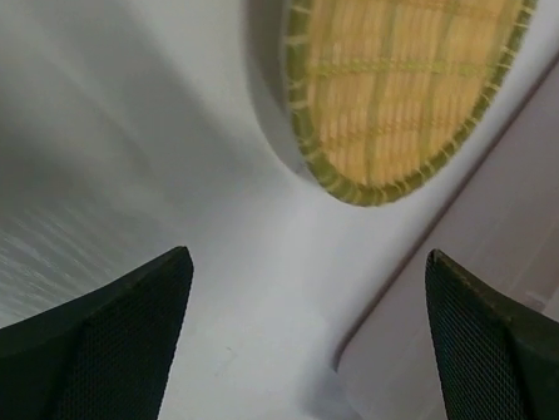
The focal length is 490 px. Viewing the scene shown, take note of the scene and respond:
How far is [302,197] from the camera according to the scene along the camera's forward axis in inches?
8.72

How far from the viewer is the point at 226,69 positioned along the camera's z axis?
6.36 inches

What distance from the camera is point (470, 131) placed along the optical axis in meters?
0.264

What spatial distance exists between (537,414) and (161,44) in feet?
0.422

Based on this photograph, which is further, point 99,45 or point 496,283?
point 496,283

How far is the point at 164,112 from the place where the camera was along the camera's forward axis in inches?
6.08

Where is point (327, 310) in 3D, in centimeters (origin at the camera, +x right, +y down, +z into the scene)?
(2.9, 5.9, 29.1)

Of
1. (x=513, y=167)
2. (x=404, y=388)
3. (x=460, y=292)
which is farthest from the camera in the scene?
(x=513, y=167)

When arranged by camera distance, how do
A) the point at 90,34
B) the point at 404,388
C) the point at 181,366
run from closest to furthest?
the point at 90,34 < the point at 181,366 < the point at 404,388

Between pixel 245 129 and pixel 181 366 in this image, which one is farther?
pixel 181 366

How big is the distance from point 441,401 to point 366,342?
0.061 metres

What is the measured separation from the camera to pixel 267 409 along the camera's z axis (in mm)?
295

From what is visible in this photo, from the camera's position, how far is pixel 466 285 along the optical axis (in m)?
0.108

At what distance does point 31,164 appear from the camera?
5.29 inches

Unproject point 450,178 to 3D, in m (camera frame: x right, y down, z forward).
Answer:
(0.117, -0.021, 0.326)

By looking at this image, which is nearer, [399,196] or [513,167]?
[399,196]

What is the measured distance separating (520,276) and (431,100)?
0.123 metres

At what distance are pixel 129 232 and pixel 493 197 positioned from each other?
249 mm

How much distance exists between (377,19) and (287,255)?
0.367 feet

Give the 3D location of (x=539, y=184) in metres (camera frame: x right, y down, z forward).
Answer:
(0.171, -0.016, 0.308)

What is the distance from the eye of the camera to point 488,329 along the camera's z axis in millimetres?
88

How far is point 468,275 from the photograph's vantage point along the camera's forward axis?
4.62 inches

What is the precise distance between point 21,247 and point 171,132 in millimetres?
54
